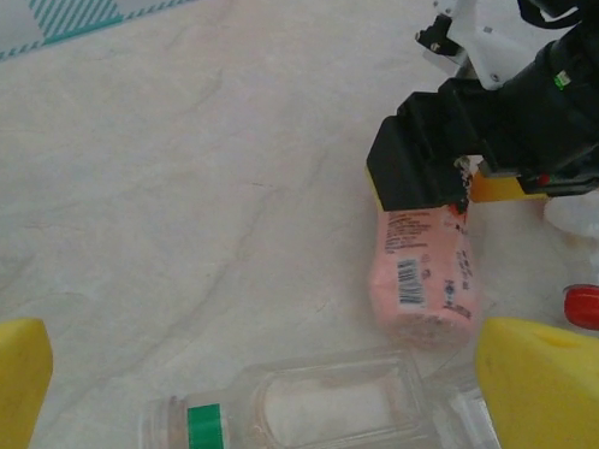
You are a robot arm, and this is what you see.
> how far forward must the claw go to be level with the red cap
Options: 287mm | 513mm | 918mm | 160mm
160mm
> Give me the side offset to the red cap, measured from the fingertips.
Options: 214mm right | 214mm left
214mm right
